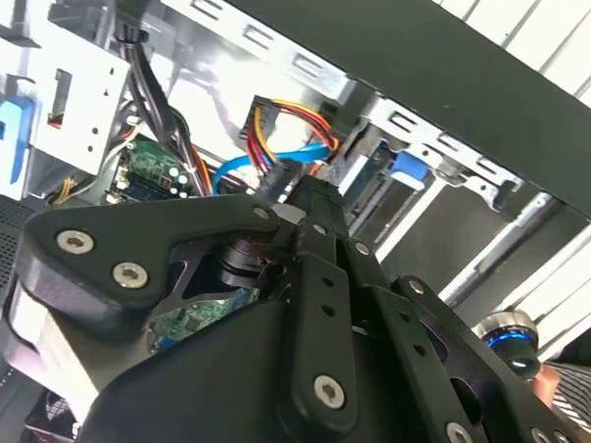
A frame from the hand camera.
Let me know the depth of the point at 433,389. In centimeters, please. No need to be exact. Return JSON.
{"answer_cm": 7}

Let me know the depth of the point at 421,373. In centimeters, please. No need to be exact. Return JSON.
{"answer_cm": 8}

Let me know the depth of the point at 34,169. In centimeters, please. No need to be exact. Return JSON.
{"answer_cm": 20}

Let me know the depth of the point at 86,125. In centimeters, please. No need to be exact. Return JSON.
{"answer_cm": 18}

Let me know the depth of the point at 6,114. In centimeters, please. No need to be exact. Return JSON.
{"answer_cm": 17}

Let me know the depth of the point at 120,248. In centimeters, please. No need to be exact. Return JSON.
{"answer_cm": 7}

